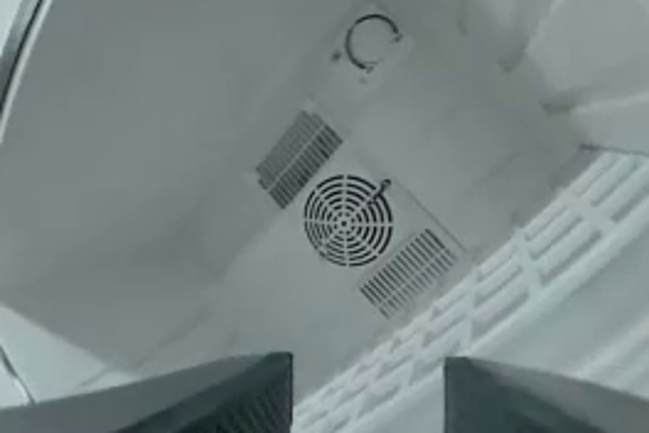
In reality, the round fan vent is eight centimetres wide.
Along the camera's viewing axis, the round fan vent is thirty-two centimetres out.
